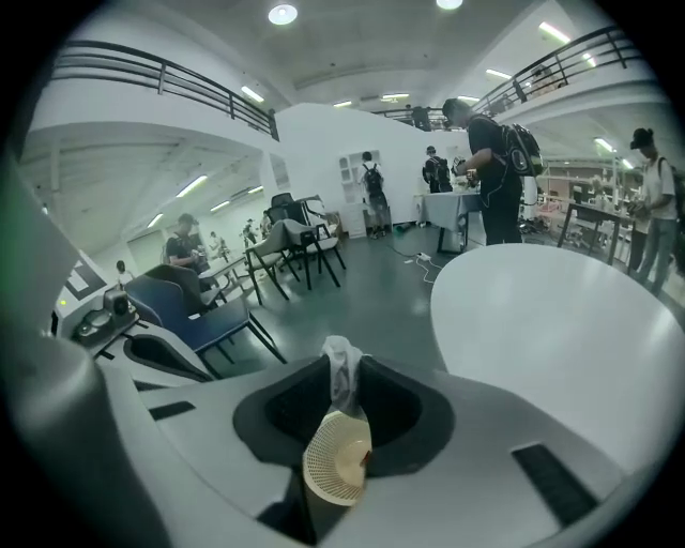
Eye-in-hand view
The camera sees point (380, 195) at a depth of 3.15 meters.
Out of point (306, 188) and point (221, 142), closest to the camera is point (221, 142).
For point (374, 257) versus point (280, 308), closer to the camera is point (280, 308).
A string stretched from point (280, 308) to point (459, 151) would measure 7.32 meters.
